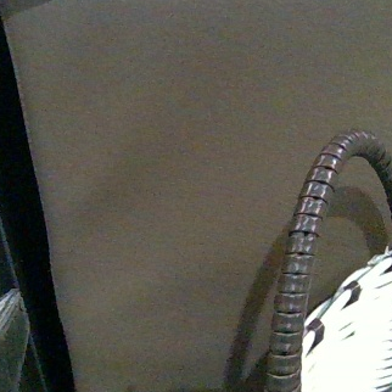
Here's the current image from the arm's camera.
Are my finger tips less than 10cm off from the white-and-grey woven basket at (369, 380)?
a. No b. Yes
a. No
